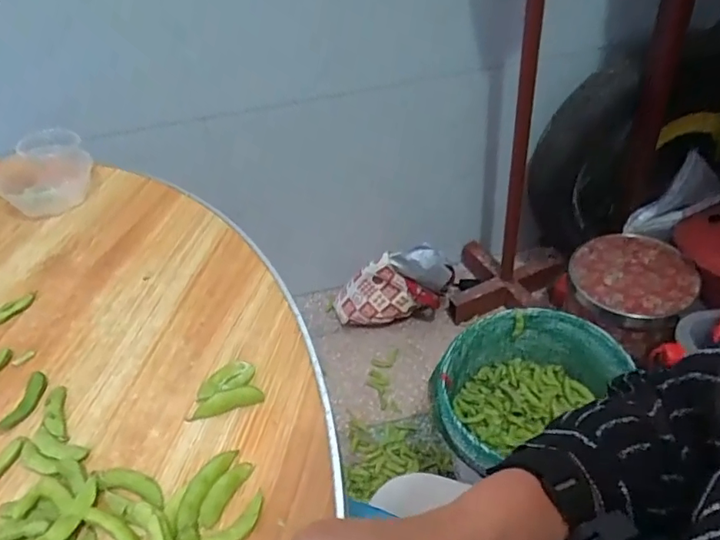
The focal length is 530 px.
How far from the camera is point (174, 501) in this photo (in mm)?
345

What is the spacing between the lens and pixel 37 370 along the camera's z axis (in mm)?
455

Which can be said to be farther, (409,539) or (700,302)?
(700,302)

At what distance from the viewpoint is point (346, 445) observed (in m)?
1.218

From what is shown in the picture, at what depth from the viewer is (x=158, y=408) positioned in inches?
16.13

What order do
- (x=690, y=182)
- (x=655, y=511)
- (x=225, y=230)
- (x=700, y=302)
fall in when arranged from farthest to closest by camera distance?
(x=690, y=182), (x=700, y=302), (x=225, y=230), (x=655, y=511)

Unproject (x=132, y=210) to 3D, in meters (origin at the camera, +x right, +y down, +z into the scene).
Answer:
(-0.269, -0.071, 0.635)

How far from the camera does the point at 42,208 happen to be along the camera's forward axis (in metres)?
0.632

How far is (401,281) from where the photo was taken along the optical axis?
52.77 inches

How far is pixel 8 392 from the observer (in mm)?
440

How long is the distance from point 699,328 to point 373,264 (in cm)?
72.0

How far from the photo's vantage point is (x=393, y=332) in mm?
1439

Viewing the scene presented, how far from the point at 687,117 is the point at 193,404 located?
1.206m

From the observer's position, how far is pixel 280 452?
367 mm

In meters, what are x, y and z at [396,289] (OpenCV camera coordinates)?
(0.094, 0.050, 1.352)

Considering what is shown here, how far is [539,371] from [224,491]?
76.8 cm

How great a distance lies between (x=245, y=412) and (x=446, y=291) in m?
1.067

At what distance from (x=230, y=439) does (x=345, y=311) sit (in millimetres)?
1038

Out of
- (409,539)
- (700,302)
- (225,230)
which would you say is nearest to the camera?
(409,539)

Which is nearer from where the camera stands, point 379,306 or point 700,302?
point 700,302

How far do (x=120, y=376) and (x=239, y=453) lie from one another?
5.44 inches

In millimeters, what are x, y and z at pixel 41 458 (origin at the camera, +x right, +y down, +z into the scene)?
(-226, 135, 383)

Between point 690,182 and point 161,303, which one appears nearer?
point 161,303
